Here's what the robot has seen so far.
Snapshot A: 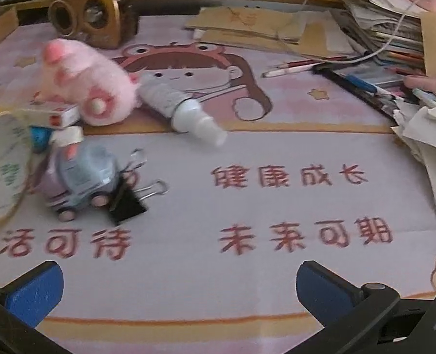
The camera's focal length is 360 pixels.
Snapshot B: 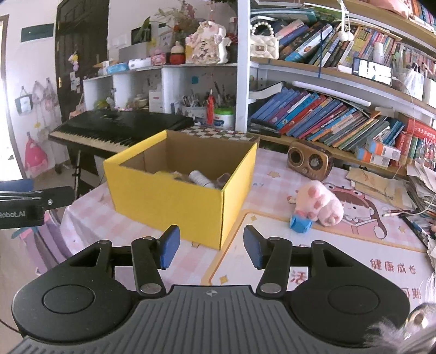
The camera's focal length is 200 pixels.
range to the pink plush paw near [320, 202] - 34.4 cm
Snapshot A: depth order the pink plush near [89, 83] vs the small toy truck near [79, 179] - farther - the pink plush
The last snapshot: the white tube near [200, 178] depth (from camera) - 45.8 cm
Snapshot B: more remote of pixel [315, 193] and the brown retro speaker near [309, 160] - the brown retro speaker near [309, 160]
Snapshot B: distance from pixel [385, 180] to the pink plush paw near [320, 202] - 44.1 cm
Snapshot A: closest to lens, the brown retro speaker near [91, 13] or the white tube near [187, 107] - the white tube
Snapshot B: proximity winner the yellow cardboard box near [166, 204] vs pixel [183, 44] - the yellow cardboard box near [166, 204]
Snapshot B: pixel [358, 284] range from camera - 4.7 cm
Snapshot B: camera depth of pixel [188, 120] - 83.1 cm
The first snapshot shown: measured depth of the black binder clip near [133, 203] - 25.2 cm
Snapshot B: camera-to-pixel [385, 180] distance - 51.6 cm
